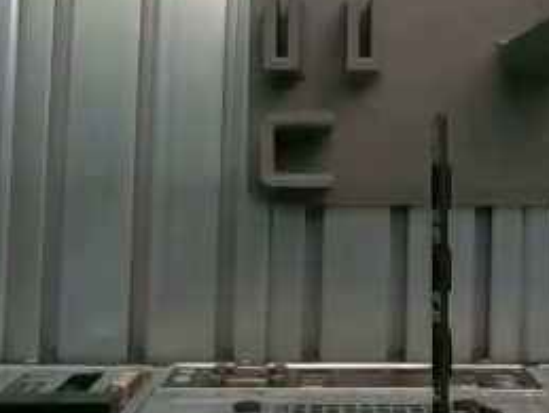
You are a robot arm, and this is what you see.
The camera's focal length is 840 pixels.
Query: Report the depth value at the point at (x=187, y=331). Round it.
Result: approximately 40 cm
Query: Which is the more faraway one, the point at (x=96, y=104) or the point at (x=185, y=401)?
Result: the point at (x=96, y=104)
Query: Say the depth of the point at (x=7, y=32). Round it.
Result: approximately 40 cm
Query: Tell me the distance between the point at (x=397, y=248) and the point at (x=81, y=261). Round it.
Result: approximately 14 cm
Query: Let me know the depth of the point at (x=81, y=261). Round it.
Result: approximately 40 cm
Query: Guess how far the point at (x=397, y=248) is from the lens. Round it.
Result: approximately 39 cm
